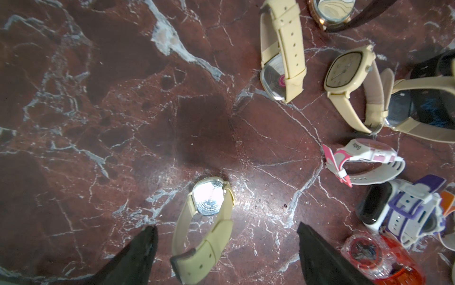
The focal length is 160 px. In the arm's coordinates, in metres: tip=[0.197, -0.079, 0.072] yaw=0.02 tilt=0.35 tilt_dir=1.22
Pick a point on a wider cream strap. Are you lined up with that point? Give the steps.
Wider cream strap: pixel (207, 256)
Spot straight below the gripper: (225, 220)
Gap right in the picture ≈ -0.012 m
Gap up in the picture ≈ -0.007 m
Picture right, in the arm's axes = (cos(yaw), sin(yaw)) = (cos(0.02), sin(0.02)) = (1.000, 0.020)
Picture up, in the arm's axes = (-sin(yaw), cos(yaw)) = (-0.020, 1.000)
Move = gap right · picture right + gap up · picture up = -0.012 · (1.000, 0.020) + (-0.007) · (-0.020, 1.000) = (-0.012, -0.007) m
Goal = tip + move = (0.197, -0.079) + (-0.012, -0.007) = (0.185, -0.086) m
Distance to move = √((-0.012)² + (-0.007)²) = 0.014 m
Lined up (within 0.02 m)? 0.014 < 0.02, so yes
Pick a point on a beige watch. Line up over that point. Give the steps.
Beige watch: pixel (353, 69)
Spot straight below the gripper: (225, 220)
Gap right in the picture ≈ 0.108 m
Gap up in the picture ≈ 0.098 m
Picture right, in the arm's axes = (cos(yaw), sin(yaw)) = (cos(0.02), sin(0.02)) = (1.000, 0.020)
Picture up, in the arm's axes = (-sin(yaw), cos(yaw)) = (-0.020, 1.000)
Move = gap right · picture right + gap up · picture up = 0.108 · (1.000, 0.020) + 0.098 · (-0.020, 1.000) = (0.106, 0.100) m
Goal = tip + move = (0.197, -0.079) + (0.106, 0.100) = (0.303, 0.021) m
Distance to move = √(0.106² + 0.100²) = 0.146 m
Lined up before the move (within 0.02 m)? 0.146 ≥ 0.02, so no
